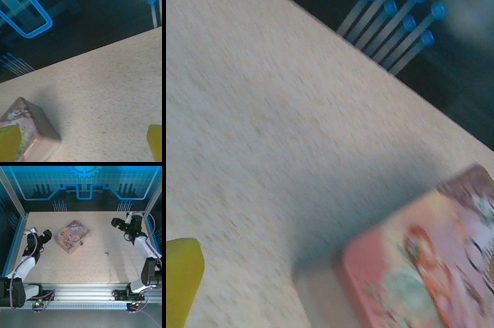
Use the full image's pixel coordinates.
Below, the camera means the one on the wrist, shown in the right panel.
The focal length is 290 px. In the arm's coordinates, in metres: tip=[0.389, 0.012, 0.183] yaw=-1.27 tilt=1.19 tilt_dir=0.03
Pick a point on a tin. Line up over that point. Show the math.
Tin: at (439, 257)
Spot straight below the gripper: (215, 311)
Offset right in the picture ≈ 0.146 m
Offset up in the picture ≈ 0.043 m
Picture right, in the arm's axes = (cos(yaw), sin(yaw)) = (cos(-1.27), sin(-1.27)) = (0.296, -0.955)
Picture up, in the arm's axes = (-sin(yaw), cos(yaw)) = (0.955, 0.296)
Move = offset right · picture right + offset up · picture up = 0.146 · (0.296, -0.955) + 0.043 · (0.955, 0.296) = (0.084, -0.127) m
Target = tip + move = (0.389, 0.012) + (0.084, -0.127) = (0.473, -0.115) m
Length of the move = √(0.084² + (-0.127)²) = 0.152 m
Lined up already (within 0.02 m)? 0.152 ≥ 0.02, so no
